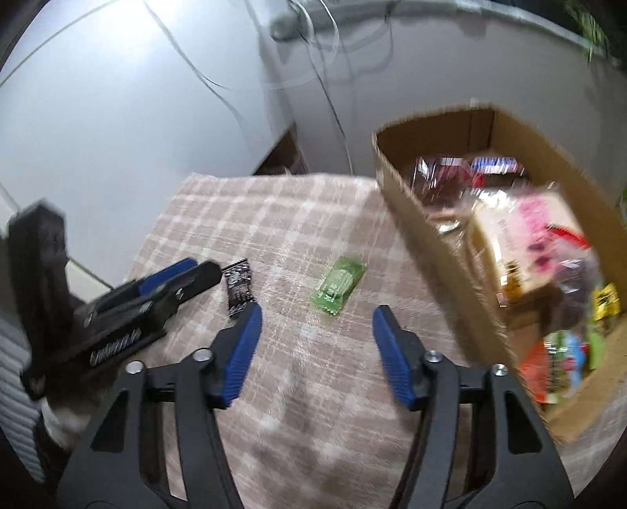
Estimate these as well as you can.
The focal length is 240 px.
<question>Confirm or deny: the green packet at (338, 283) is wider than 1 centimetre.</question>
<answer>Yes.</answer>
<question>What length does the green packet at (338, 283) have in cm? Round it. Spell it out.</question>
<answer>Five centimetres.</answer>
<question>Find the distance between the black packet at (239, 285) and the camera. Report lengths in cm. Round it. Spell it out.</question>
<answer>Twenty centimetres.</answer>
